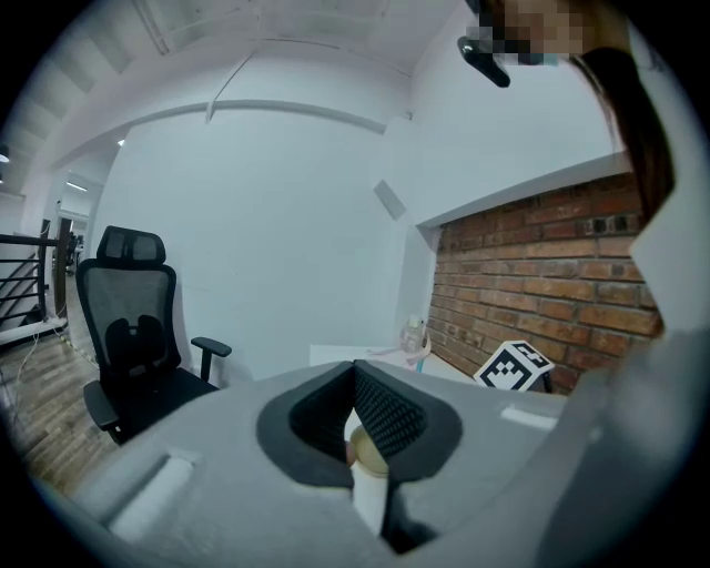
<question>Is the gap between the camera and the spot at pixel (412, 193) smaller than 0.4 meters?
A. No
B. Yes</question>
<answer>A.</answer>
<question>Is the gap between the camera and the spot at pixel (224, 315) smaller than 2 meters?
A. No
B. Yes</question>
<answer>B.</answer>
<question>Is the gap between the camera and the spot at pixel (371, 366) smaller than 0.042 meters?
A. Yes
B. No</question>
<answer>B.</answer>
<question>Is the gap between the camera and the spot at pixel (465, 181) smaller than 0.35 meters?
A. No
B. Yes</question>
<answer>A.</answer>
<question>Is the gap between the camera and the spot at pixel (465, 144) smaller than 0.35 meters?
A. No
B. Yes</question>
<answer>A.</answer>
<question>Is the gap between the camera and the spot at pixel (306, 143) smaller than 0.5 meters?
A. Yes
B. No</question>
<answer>B.</answer>
